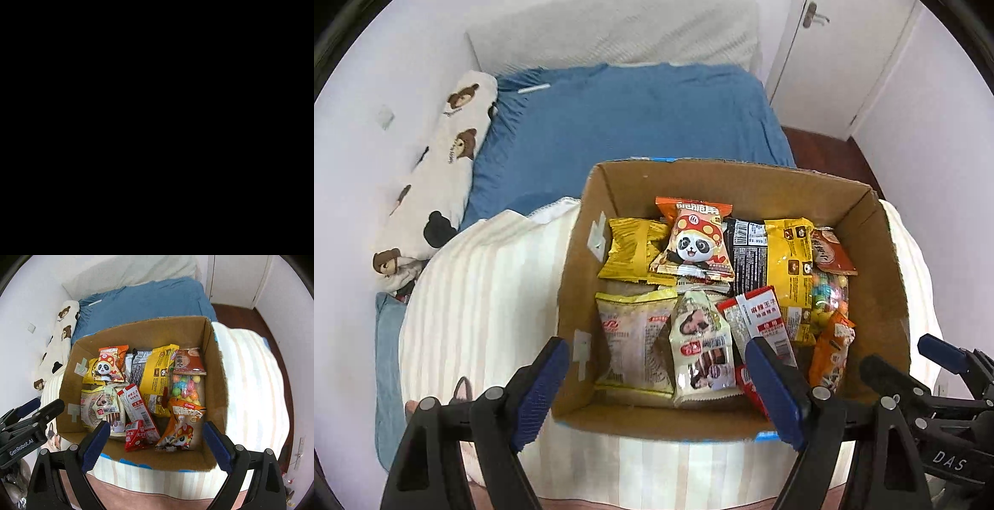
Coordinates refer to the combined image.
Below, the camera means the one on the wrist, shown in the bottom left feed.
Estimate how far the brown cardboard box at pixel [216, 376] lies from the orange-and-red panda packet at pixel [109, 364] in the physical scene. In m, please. I'd say 0.221 metres.
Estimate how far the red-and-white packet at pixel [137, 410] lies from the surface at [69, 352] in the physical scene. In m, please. I'd say 1.082 metres.
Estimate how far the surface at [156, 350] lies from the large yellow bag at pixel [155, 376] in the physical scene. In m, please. I'd say 0.078 metres.
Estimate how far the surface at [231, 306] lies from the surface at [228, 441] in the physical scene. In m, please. I'd say 2.020 metres.
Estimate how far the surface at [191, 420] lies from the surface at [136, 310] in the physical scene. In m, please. I'd say 1.088 metres.
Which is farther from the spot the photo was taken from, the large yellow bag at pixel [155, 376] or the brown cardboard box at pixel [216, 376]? It would be the large yellow bag.
